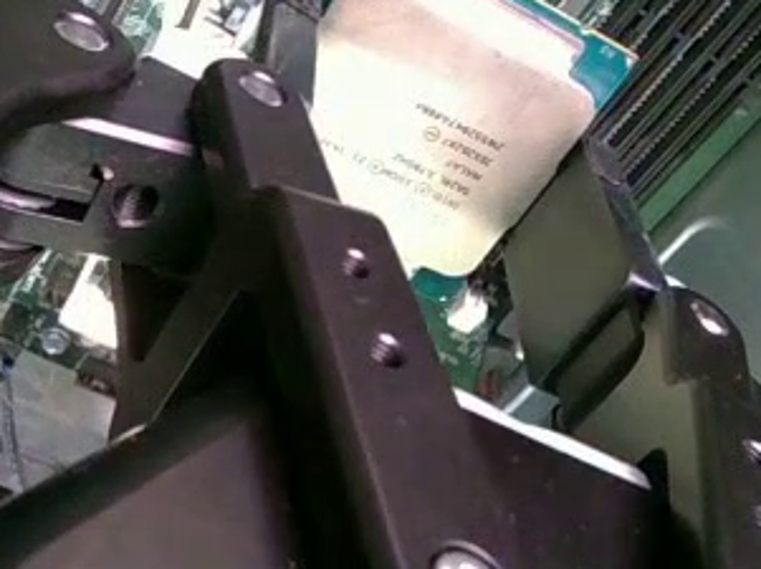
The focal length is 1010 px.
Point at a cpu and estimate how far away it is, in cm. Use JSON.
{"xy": [461, 125], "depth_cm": 14.7}
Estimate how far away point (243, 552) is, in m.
0.067
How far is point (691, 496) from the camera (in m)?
0.091
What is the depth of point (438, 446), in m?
0.075
